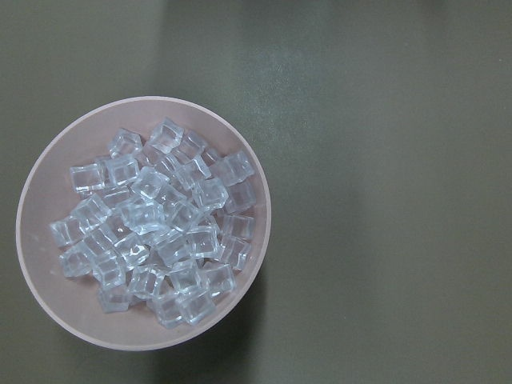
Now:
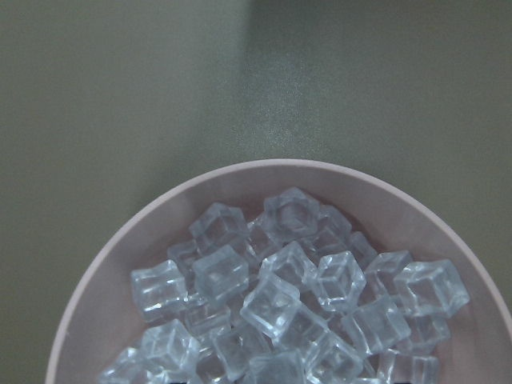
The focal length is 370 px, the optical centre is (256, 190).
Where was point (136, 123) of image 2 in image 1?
[88, 93]
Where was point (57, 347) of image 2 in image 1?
[23, 194]
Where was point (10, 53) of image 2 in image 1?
[6, 49]
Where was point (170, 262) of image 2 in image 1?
[95, 164]
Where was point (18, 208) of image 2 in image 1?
[10, 149]
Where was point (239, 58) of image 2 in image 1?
[158, 48]
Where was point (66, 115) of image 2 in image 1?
[42, 89]
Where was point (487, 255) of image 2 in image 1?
[316, 173]
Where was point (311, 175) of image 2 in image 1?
[170, 107]
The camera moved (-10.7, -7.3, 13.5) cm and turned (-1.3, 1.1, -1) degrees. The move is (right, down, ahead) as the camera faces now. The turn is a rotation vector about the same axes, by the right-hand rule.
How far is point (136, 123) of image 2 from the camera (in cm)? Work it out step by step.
Match in image 1: (88, 93)
Lens distortion: small
Without the rotation = (88, 93) rotated by (1.3, -1.1, 1) degrees = (80, 80)
Disparity in x = 80 - 136 = -56 px
Pixels from centre = 80 - 256 = -176 px
Depth = (focal length * move right - pixels from centre * move ahead) / disparity = (370 * (-10.7) - (-176) * 13.5) / (-56) = (-3959 - (-2376)) / (-56) = -1583 / (-56) = 28.3 cm
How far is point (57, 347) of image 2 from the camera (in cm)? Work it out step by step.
Match in image 1: (23, 194)
Lens distortion: small
Without the rotation = (23, 194) rotated by (1.3, -1.1, 1) degrees = (13, 181)
Disparity in y = 181 - 347 = -166 px
Pixels from centre = 181 - 190 = -9 px
Depth = (focal length * move down - pixels from centre * move ahead) / disparity = (370 * (-7.3) - (-9) * 13.5) / (-166) = (-2701 - (-121.5)) / (-166) = -2579.5 / (-166) = 15.5 cm
